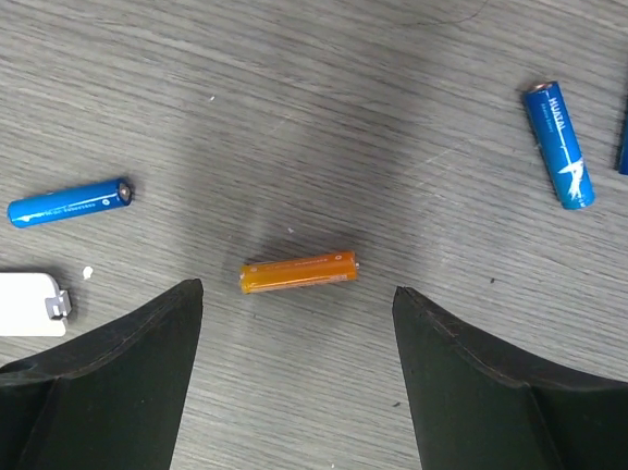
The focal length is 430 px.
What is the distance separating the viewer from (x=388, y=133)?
0.145m

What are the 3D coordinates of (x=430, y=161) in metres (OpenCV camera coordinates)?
(0.040, -0.025, 0.147)

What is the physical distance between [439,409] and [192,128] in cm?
11.5

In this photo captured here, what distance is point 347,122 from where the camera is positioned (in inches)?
5.68

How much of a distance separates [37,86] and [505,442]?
0.168m

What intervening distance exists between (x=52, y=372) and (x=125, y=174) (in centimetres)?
9.7

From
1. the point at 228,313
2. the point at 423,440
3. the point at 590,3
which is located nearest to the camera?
the point at 423,440

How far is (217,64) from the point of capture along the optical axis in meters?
0.140

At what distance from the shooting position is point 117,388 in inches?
3.19

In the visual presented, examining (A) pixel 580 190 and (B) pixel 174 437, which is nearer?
(B) pixel 174 437

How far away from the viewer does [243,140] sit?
0.147 meters

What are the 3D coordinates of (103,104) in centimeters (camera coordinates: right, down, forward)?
(-7.2, -4.5, 14.4)

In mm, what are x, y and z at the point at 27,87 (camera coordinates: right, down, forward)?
(-98, -51, 143)

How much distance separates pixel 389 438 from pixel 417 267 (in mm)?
80

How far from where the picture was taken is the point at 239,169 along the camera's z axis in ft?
0.491

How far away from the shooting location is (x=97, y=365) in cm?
7.5

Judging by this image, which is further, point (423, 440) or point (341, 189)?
point (341, 189)

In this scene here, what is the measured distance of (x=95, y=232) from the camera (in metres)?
0.158

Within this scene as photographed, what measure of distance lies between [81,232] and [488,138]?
150 mm

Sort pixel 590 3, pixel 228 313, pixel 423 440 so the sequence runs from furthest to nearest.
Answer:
pixel 228 313 > pixel 590 3 > pixel 423 440

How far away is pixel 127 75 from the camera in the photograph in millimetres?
141

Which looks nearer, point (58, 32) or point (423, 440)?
point (423, 440)

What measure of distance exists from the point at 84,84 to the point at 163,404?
4.26 inches
